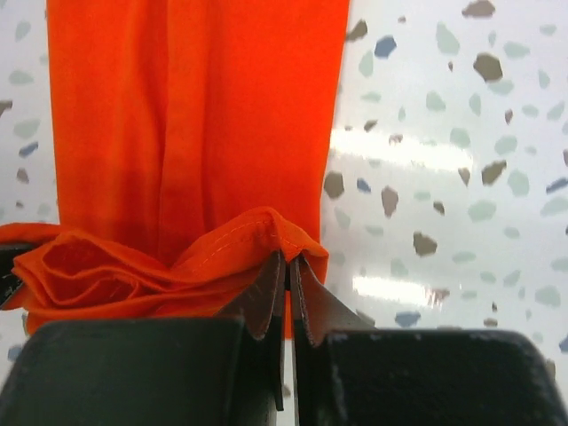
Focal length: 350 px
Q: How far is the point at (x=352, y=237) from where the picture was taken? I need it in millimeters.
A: about 251 millimeters
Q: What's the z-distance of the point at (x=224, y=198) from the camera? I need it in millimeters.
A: about 238 millimeters
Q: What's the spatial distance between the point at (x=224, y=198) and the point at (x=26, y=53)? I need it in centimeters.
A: about 17.4 centimeters
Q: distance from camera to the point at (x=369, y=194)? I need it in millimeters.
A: about 247 millimeters
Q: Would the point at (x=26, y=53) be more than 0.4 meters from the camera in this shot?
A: nope
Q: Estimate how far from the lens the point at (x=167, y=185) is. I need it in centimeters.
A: about 23.4 centimeters
